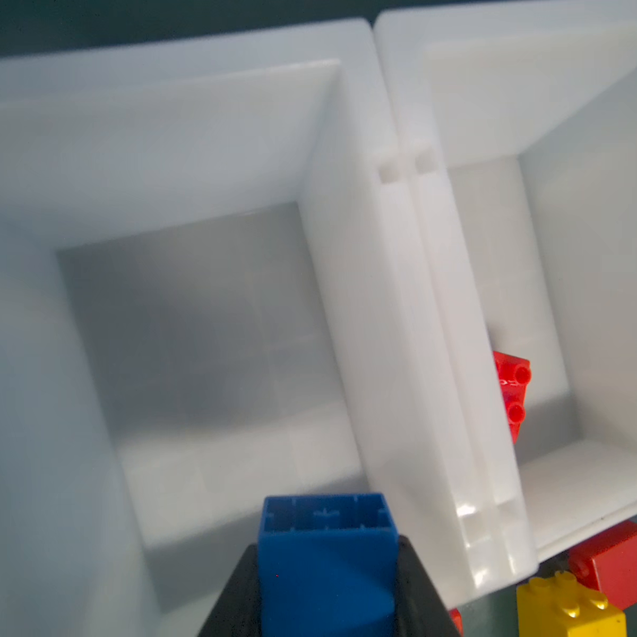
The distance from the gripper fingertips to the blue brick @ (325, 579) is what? Roughly 0.014 m.
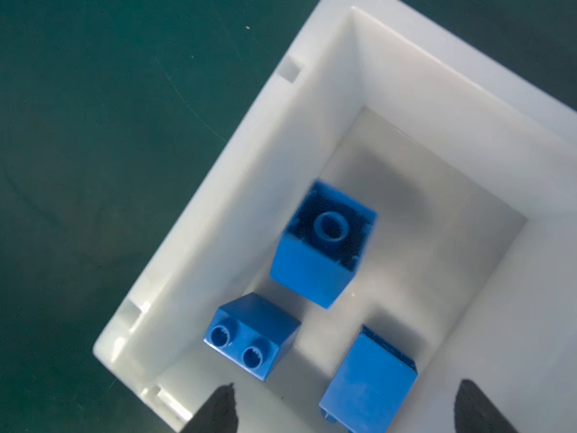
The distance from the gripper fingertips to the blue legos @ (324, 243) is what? Roughly 0.062 m.
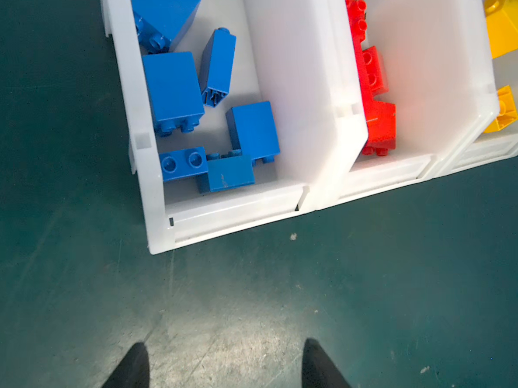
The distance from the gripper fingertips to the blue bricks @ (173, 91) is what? Roughly 0.138 m.
